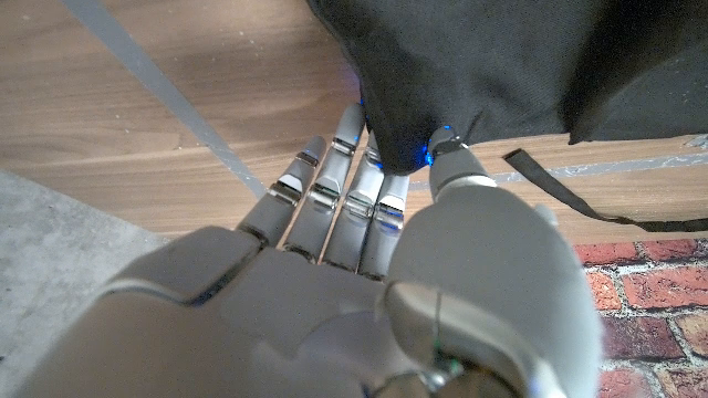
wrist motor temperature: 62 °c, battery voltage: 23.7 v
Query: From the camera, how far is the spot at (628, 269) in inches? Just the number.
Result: 17.3
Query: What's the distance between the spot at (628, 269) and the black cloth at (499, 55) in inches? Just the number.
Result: 21.3
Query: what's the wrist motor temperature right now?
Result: the wrist motor is at 62 °c.
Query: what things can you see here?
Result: i can see a robotic hand, black fabric, a dark strap, a wood-look surface with strips of grey tape, a red brick pattern and a patch of plain grey surface.
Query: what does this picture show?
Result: a grey robotic hand is pinching the edge of a piece of black fabric over a wood-look surface.
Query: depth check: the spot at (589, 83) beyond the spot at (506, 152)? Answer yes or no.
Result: no
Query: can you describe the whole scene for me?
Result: a grey robot hand reaches up from the bottom of the view and holds a corner of black fabric between its thumb and fingers, with small blue lights glowing near the fingertips. the fabric and a dark strap lie on a wood-look surface marked with grey tape. there's a red brick pattern at the lower right and a plain grey area at the lower left.
